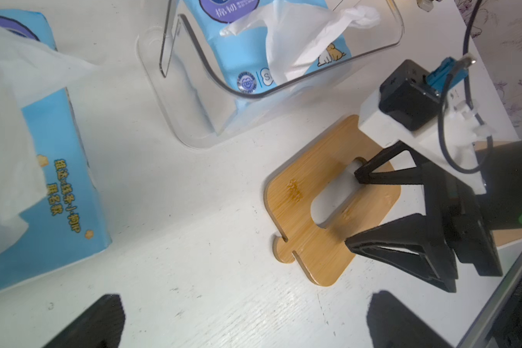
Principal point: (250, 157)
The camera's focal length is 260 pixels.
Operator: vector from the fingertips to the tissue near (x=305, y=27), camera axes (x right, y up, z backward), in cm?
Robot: (4.0, 13.6, -8.7)
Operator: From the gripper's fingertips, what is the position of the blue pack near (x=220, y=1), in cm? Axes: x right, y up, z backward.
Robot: (-2.0, 15.8, -9.7)
